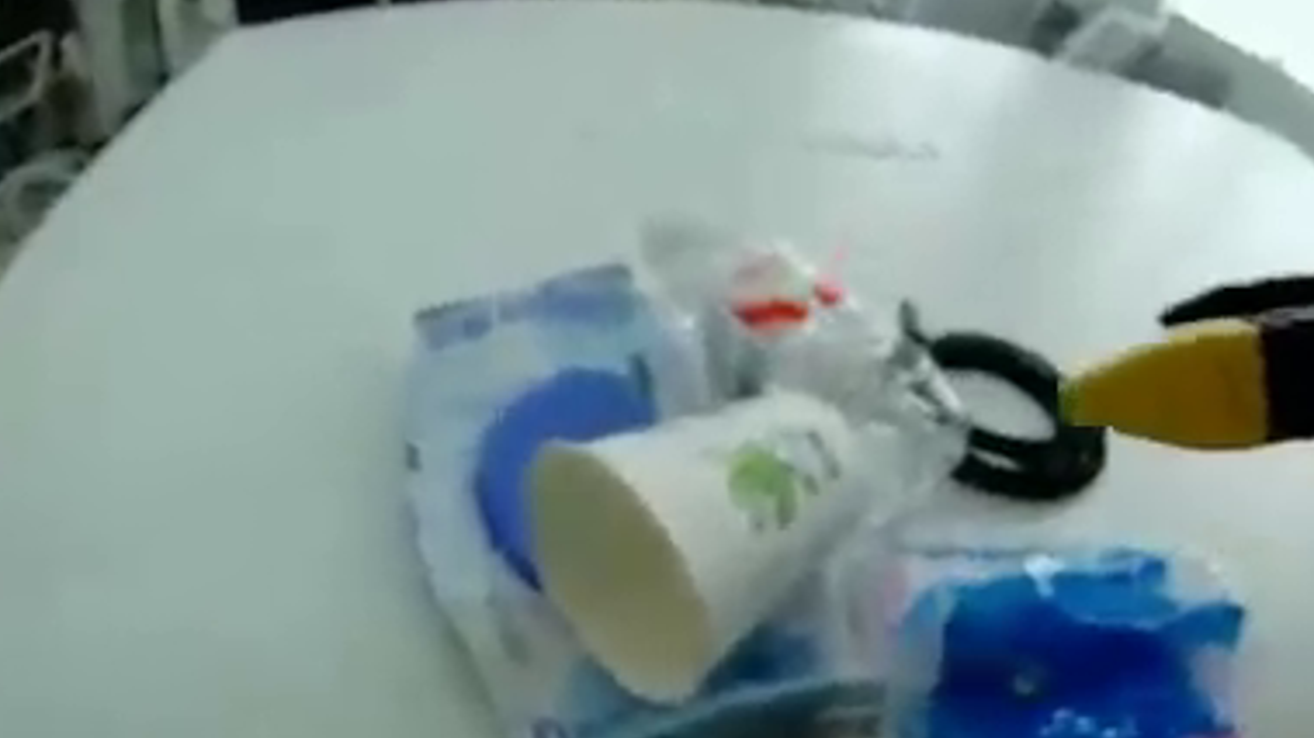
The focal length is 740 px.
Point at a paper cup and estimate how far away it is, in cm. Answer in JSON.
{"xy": [691, 538], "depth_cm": 16.0}
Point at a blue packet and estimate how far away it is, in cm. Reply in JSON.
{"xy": [1059, 673], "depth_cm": 21.5}
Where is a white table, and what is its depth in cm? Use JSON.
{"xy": [275, 244], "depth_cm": 33.8}
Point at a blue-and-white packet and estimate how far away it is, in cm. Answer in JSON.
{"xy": [483, 452], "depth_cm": 24.7}
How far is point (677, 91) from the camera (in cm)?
58.3
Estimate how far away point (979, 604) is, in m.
0.197
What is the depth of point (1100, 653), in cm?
21.5
